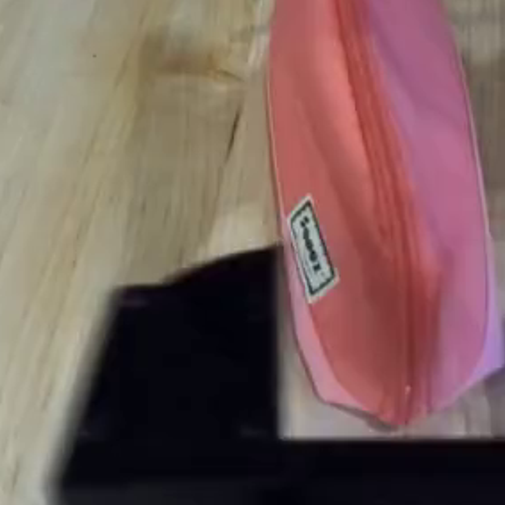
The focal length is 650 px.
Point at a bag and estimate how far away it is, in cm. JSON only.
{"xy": [375, 186], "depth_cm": 21.9}
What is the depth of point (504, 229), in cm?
29.3
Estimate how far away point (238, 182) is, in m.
0.308
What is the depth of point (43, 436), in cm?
25.6
